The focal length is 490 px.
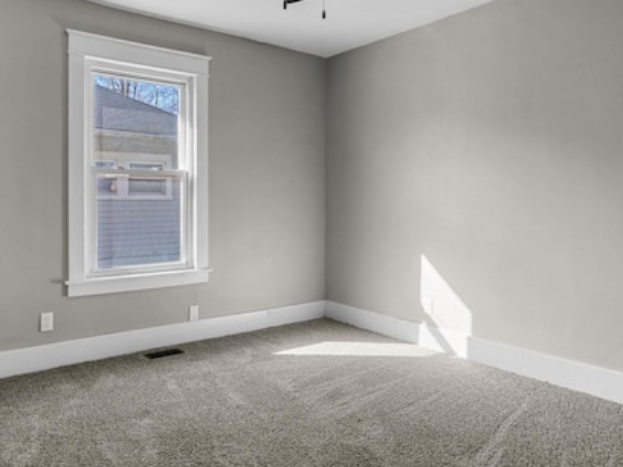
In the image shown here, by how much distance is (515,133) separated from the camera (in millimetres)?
3654

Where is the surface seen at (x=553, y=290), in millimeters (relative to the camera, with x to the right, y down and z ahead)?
(1570, 371, 3513)

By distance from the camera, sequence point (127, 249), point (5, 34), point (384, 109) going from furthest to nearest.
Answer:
point (384, 109), point (127, 249), point (5, 34)

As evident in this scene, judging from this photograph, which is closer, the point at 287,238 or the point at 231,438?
the point at 231,438

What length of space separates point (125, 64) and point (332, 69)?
2.15 meters

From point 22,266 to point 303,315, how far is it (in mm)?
2643

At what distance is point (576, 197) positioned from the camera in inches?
133

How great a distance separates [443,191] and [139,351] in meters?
2.72

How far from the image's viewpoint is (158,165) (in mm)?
3882

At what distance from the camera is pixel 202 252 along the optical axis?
4095 mm

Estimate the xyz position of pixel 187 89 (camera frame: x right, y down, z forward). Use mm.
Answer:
(-1062, -1226, 3998)

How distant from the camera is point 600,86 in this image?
10.6ft

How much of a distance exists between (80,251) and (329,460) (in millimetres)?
2217

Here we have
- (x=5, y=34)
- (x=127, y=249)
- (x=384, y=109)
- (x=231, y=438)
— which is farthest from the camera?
(x=384, y=109)

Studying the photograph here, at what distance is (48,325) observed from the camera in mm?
3237

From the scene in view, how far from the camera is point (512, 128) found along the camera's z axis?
3668 millimetres

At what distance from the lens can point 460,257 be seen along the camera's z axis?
4010 millimetres

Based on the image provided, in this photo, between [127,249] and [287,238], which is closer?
[127,249]

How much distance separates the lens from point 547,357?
11.6ft

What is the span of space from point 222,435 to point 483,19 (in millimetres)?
3371

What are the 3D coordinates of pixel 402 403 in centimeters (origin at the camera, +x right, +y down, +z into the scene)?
(51, 100, 303)

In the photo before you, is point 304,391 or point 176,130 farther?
point 176,130

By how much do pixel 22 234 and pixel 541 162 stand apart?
11.7 feet
